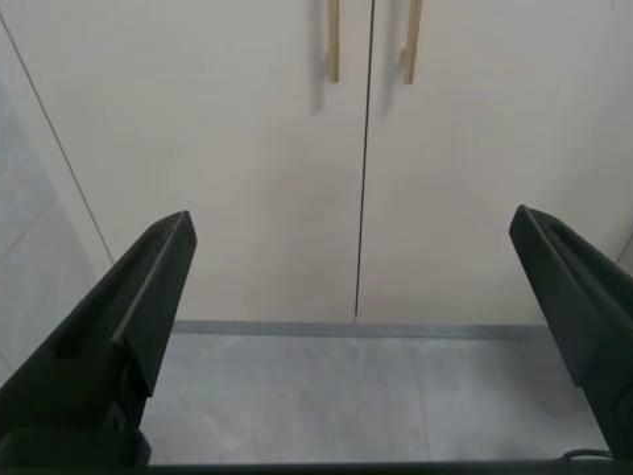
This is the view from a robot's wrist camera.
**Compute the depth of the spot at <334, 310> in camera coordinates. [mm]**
769 mm

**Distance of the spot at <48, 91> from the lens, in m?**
0.520 m

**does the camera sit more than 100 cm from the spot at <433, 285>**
No

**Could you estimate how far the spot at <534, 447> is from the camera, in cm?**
71.7 cm

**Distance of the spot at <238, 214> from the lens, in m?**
0.632 m

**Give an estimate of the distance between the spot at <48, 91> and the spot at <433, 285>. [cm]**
61.6 cm

